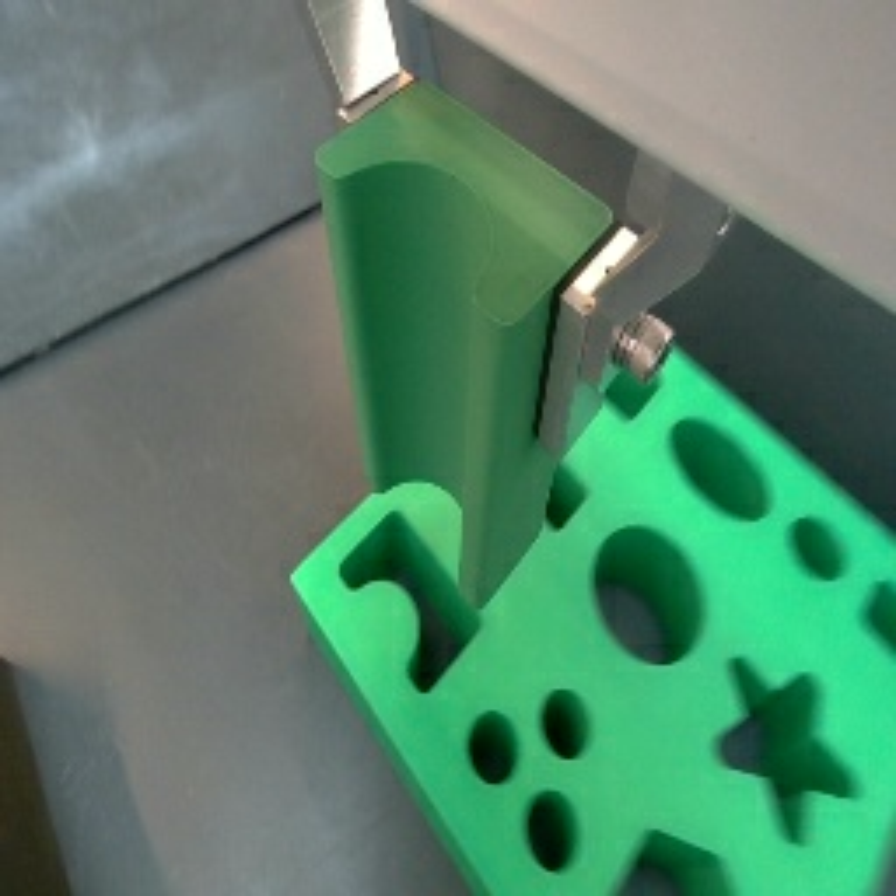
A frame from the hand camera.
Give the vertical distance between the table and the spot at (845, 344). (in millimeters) Approximately 74 mm.
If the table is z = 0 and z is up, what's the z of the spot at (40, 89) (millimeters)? Approximately 85 mm.
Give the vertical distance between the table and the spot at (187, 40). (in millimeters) Approximately 85 mm.
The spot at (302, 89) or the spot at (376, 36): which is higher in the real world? The spot at (376, 36).
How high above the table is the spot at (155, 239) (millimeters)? Approximately 21 mm.
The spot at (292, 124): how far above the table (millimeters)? Approximately 39 mm.
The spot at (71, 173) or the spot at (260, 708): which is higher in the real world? The spot at (71, 173).
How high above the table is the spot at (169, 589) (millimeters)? Approximately 0 mm.
